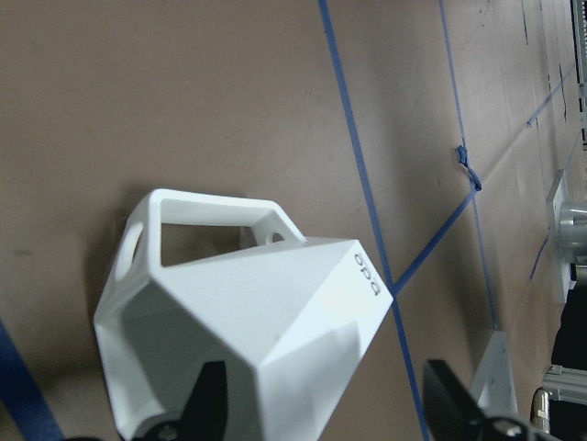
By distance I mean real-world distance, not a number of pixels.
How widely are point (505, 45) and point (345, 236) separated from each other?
58.6cm

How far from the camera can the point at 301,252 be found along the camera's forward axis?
0.171 meters

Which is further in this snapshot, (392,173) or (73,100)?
(392,173)

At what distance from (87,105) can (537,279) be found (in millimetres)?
859

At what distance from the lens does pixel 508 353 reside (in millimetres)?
588

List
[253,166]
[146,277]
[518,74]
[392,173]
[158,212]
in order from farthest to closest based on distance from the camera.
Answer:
[518,74] > [392,173] > [253,166] > [158,212] > [146,277]

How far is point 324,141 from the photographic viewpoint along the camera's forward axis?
27.4 cm

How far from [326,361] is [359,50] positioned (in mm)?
247

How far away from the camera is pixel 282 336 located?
0.126m

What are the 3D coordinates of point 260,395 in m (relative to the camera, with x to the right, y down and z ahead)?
(-0.010, 0.047, 0.113)

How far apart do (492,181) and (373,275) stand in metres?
0.464

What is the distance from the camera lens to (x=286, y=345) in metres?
0.126

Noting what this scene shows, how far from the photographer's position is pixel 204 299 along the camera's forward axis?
4.94 inches

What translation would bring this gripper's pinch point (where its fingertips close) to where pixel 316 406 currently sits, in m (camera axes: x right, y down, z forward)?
(-0.006, 0.001, -0.026)

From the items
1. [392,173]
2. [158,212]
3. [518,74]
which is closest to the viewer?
[158,212]

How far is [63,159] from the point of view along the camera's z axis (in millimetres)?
148

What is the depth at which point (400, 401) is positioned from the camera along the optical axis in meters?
0.342

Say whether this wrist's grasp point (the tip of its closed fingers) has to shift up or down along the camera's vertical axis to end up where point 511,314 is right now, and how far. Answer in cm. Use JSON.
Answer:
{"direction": "down", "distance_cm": 8.4}

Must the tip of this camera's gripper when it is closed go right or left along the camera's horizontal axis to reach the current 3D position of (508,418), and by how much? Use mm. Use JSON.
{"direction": "right", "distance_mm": 43}

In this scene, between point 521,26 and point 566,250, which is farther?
point 566,250

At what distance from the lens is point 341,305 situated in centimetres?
16.1

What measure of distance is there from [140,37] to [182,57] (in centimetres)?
2.0

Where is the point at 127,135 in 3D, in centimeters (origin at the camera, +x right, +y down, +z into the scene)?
(-6.7, -3.3, 16.7)

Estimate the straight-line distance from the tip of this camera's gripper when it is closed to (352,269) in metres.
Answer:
0.044

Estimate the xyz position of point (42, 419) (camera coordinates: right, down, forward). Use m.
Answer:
(-0.084, 0.066, 0.139)

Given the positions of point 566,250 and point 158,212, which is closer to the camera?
point 158,212

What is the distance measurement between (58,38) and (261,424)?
0.144 metres
